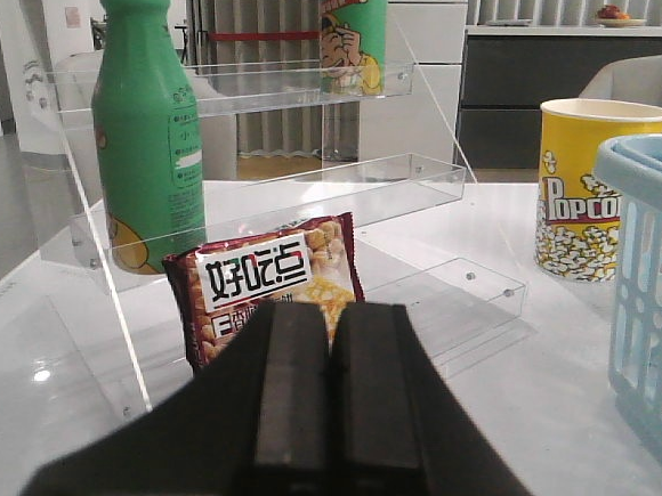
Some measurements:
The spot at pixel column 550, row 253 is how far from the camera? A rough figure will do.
Approximately 61 cm.

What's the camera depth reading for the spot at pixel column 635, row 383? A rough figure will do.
Approximately 39 cm.

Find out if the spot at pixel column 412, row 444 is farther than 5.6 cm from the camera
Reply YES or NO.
YES.

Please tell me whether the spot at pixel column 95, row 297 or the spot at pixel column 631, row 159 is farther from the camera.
The spot at pixel column 95, row 297.

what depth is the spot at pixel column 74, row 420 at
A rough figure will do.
Approximately 40 cm.

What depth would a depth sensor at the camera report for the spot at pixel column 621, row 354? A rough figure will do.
Approximately 40 cm.

